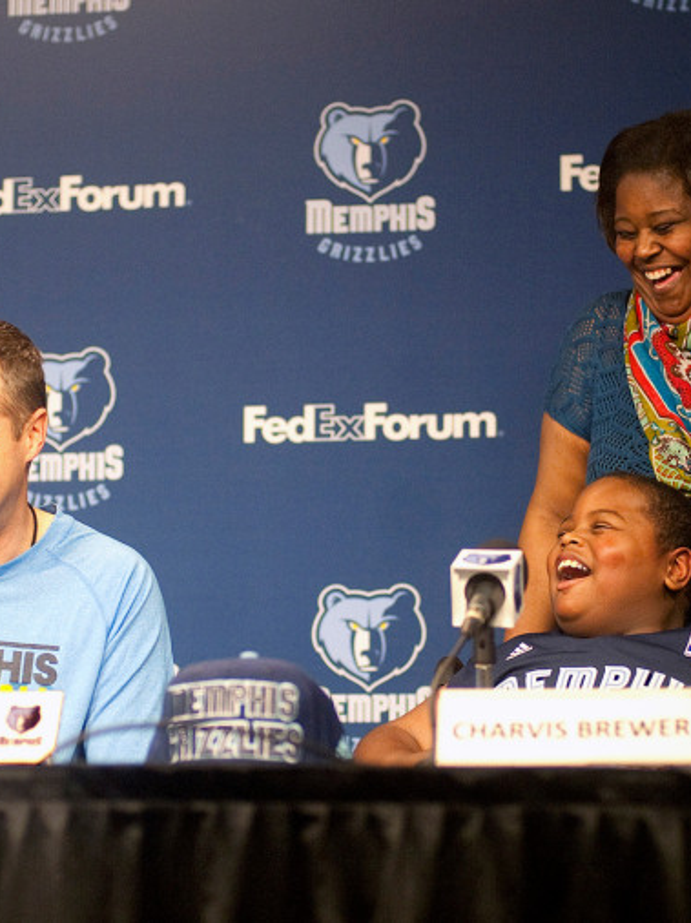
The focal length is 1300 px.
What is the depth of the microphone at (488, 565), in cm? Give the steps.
Edges: (495, 547), (496, 628)
True size across the view ~ 9.4 cm
Size in the image = sqrt((496 - 495)**2 + (628 - 547)**2) = 81 px
Distance = focal length * true size / size in the image = 1300 * 9.4 / 81 = 150.9 cm
